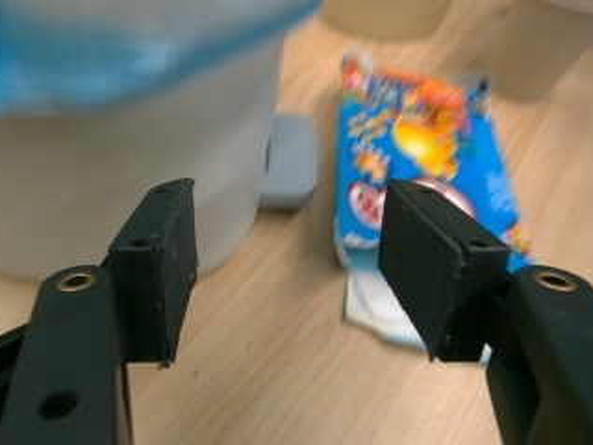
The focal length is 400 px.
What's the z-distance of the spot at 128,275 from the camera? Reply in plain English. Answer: Somewhere near 7.5 cm.
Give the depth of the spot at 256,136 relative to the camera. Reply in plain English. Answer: Depth: 16.2 cm.
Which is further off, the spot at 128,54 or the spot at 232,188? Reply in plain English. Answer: The spot at 232,188 lies farther out.
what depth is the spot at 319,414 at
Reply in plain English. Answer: The camera is 17.9 cm from the spot at 319,414.
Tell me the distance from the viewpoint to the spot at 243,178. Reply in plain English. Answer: It's about 17.3 cm away.
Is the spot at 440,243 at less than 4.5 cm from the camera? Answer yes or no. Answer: no
